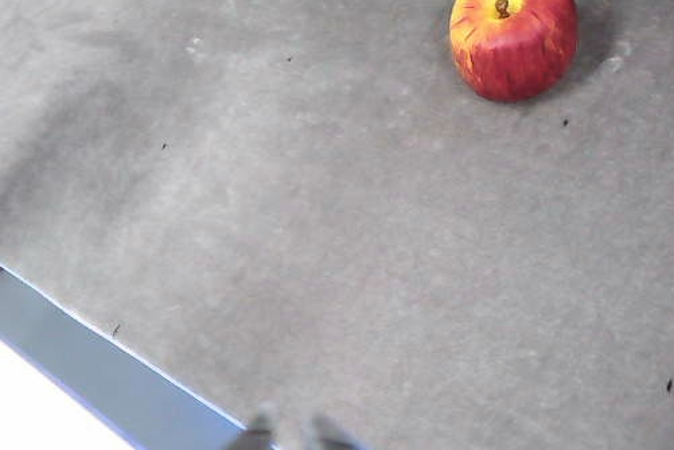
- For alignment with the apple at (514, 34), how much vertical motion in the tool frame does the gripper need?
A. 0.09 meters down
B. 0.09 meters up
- B
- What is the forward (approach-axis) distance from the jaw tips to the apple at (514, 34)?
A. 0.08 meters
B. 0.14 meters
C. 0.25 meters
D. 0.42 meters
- C
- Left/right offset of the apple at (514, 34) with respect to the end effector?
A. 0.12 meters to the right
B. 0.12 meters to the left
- A
